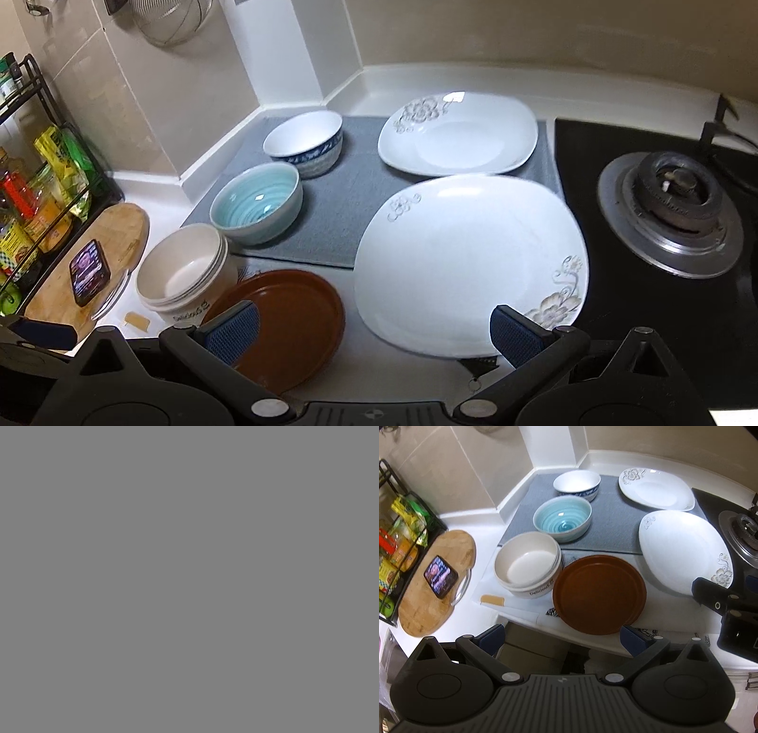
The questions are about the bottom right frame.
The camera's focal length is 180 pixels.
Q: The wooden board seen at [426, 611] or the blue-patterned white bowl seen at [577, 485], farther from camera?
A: blue-patterned white bowl
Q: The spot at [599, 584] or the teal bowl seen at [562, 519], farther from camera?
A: teal bowl seen at [562, 519]
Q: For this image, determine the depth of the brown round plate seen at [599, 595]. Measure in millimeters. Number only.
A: 275
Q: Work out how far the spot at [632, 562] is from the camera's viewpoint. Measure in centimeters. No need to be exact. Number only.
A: 30
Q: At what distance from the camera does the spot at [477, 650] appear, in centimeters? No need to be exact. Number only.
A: 8
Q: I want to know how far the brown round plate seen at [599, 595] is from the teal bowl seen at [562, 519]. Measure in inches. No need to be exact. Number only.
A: 8
